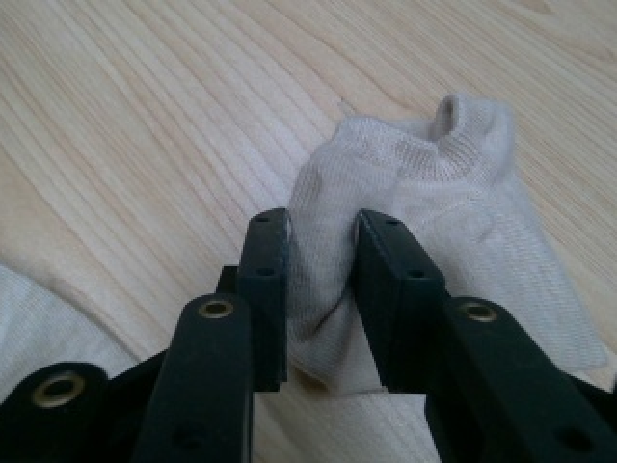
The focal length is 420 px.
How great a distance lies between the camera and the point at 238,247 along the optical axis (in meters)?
0.125

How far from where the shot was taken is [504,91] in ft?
0.548

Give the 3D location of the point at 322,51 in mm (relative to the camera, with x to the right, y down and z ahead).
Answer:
(5, -70, 162)

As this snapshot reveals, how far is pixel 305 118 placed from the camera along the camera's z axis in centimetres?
14.8

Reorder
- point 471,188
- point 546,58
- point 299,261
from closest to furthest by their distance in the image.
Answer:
point 299,261 < point 471,188 < point 546,58

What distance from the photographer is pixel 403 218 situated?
4.61 inches

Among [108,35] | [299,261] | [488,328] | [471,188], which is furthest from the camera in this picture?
[108,35]

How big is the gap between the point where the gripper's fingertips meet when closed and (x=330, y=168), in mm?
24

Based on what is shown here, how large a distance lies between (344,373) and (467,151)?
0.240 ft

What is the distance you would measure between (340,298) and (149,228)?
6.3cm

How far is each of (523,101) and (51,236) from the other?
0.571 feet

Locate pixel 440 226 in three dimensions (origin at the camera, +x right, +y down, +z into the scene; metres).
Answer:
(0.036, -0.001, 0.116)

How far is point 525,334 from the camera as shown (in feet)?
0.211

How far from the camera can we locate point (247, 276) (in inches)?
2.85

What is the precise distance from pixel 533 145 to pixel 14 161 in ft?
0.583

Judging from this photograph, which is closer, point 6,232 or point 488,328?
point 488,328

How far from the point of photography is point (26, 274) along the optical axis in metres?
0.113

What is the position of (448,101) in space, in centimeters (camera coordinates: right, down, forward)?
(4.6, -4.3, 13.9)

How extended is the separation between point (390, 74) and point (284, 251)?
10.7 centimetres

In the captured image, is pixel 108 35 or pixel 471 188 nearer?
pixel 471 188

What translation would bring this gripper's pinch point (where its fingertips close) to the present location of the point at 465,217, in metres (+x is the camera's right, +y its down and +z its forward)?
(0.040, -0.010, 0.004)

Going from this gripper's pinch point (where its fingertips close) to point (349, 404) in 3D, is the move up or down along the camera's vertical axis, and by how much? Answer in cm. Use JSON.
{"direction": "down", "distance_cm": 3.8}

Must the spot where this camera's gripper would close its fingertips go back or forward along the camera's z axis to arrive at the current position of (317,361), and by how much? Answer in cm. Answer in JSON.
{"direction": "back", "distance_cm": 1.8}

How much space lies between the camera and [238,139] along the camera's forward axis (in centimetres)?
14.0

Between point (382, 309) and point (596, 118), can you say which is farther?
point (596, 118)

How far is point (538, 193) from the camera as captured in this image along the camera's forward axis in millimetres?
149

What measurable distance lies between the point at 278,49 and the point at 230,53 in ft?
0.061
